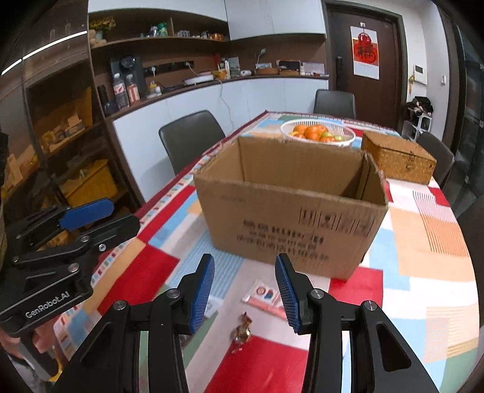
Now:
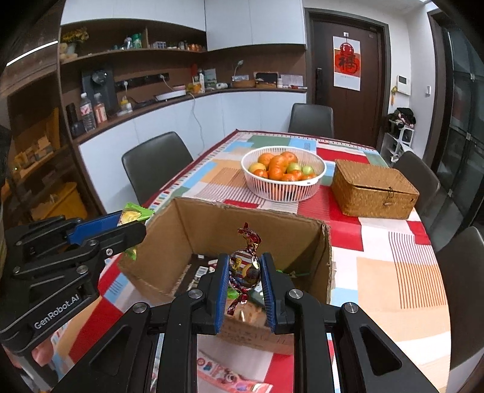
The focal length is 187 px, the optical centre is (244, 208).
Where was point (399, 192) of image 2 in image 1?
[419, 157]
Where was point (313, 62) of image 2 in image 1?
[333, 51]
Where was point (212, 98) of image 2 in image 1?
[237, 84]
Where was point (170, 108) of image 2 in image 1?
[199, 92]
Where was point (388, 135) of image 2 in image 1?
[407, 123]
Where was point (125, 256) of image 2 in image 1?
[201, 170]
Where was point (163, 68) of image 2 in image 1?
[188, 56]
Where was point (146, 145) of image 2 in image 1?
[181, 121]
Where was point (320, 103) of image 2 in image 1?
[342, 89]
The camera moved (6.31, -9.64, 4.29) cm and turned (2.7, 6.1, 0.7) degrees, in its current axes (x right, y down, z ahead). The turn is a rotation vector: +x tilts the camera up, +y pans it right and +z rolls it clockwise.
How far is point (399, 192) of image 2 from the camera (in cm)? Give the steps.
Match in image 1: (419, 157)
Lens distortion: too large to triangulate
Depth ≈ 36.4 cm
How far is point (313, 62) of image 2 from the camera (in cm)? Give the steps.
Match in image 1: (333, 51)
Lens distortion: too large to triangulate
Depth ≈ 151.1 cm
